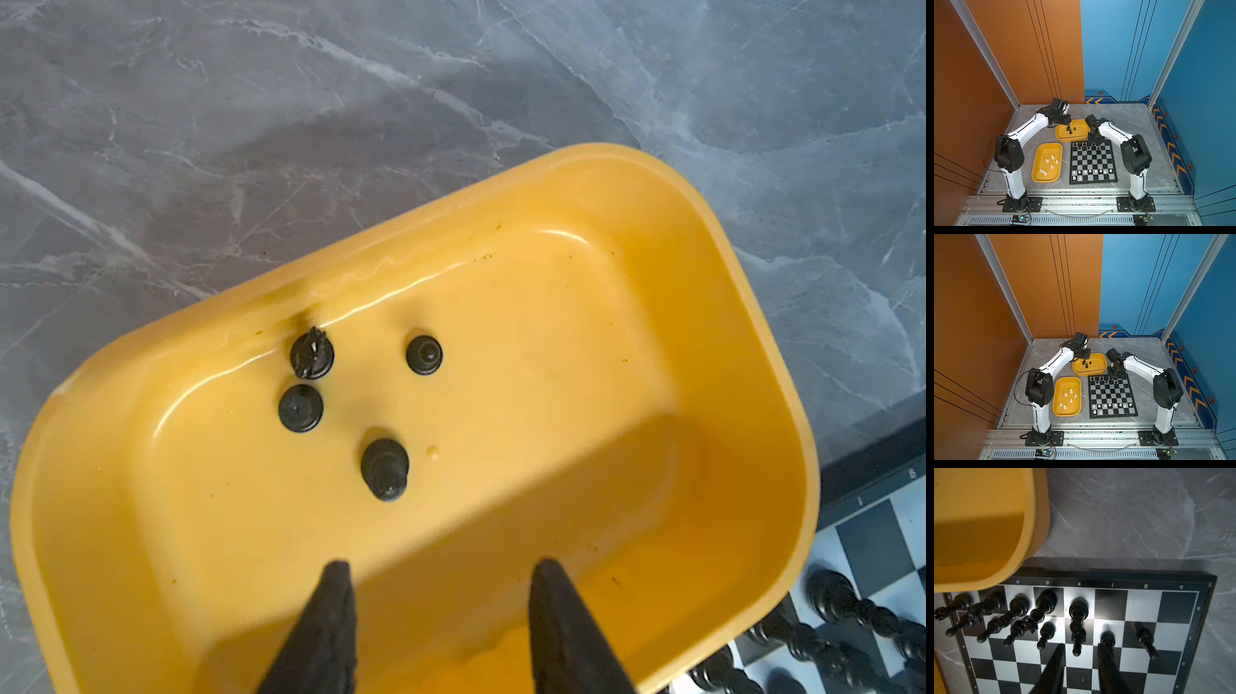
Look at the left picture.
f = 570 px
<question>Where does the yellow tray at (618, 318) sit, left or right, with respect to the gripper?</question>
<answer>right</answer>
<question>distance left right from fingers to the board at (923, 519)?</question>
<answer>right 0.221 meters</answer>
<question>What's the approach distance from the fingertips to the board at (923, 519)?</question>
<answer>0.120 meters</answer>
